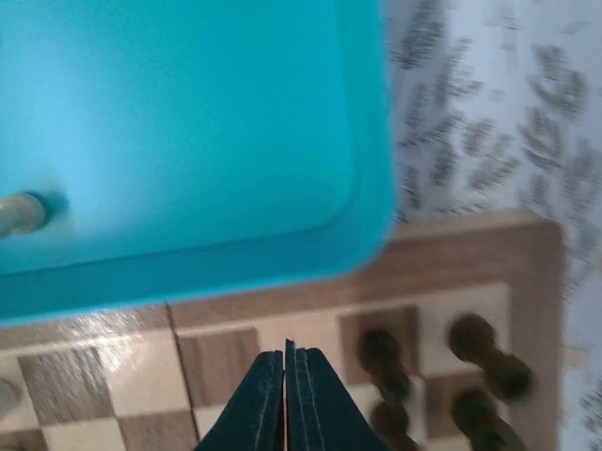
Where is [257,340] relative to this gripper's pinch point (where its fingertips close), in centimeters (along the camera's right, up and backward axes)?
(-1.4, -0.7, -5.1)

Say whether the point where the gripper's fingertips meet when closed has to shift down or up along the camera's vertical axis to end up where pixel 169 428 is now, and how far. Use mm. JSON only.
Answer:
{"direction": "down", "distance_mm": 44}

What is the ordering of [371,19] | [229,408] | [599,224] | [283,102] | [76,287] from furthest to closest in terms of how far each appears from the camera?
1. [599,224]
2. [283,102]
3. [76,287]
4. [371,19]
5. [229,408]

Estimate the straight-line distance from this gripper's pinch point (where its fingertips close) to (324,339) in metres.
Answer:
0.055

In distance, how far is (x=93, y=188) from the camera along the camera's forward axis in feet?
0.502

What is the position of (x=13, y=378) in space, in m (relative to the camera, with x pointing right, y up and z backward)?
(-0.107, -0.057, -0.144)

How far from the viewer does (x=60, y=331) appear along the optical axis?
0.462 feet

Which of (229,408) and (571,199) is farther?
(571,199)

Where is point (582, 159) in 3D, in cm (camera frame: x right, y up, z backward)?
(11.3, 2.6, -16.5)

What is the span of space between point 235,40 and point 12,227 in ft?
0.343

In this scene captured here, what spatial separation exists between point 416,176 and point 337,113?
0.133 feet

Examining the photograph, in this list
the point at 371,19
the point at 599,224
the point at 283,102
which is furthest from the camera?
the point at 599,224

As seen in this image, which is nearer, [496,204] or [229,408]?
[229,408]

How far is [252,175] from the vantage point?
15.5cm

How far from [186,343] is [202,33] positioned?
11.2cm

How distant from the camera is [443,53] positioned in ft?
0.499

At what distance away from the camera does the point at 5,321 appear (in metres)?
0.107

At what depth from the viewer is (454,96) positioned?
0.156 metres

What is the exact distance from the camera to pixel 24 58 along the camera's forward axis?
5.52 inches

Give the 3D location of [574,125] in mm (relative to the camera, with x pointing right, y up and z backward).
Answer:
(107, 39, -162)

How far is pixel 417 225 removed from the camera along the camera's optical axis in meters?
0.159

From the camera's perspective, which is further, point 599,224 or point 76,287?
point 599,224

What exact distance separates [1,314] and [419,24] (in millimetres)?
168

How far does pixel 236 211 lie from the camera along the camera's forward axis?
158mm

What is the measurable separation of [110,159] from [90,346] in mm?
70

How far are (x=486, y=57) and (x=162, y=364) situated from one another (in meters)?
0.166

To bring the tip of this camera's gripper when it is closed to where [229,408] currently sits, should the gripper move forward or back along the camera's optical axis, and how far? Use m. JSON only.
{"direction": "back", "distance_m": 0.030}
